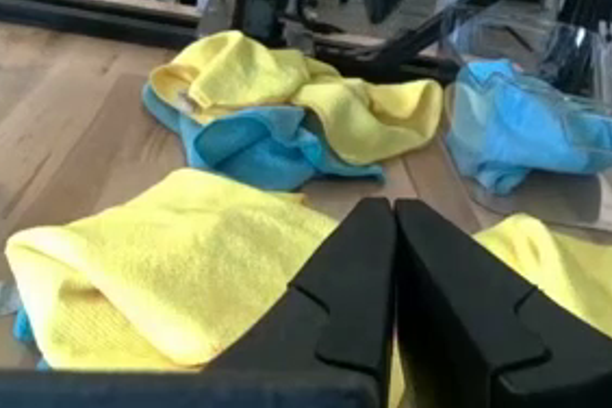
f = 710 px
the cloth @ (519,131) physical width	12.7 cm
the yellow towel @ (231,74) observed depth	58.0 cm
